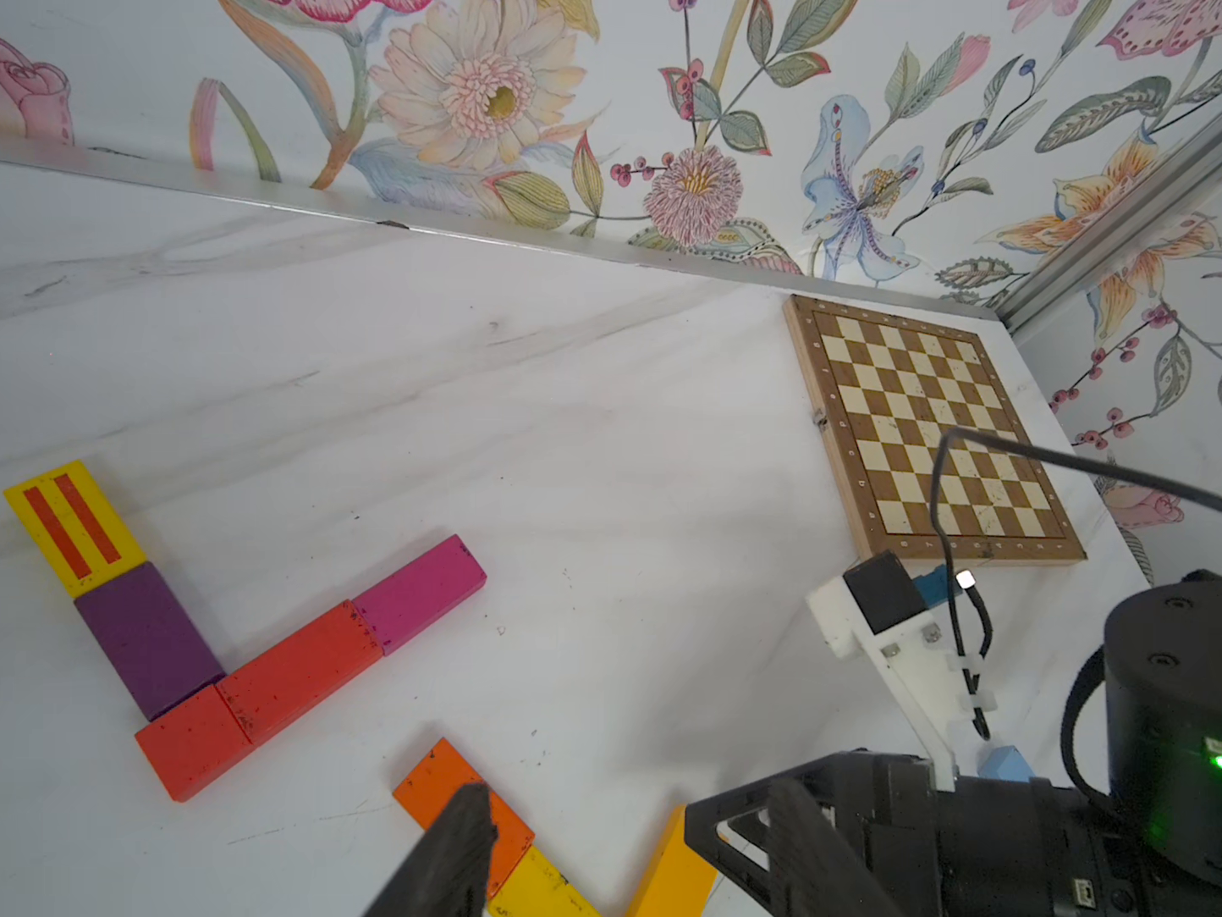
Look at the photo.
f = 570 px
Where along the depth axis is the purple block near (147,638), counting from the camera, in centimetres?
23.9
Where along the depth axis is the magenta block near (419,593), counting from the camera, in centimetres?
28.5
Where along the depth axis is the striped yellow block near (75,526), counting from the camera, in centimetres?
24.7
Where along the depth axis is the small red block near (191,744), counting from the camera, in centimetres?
22.8
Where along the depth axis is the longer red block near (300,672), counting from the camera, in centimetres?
25.2
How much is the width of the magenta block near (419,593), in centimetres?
3.0
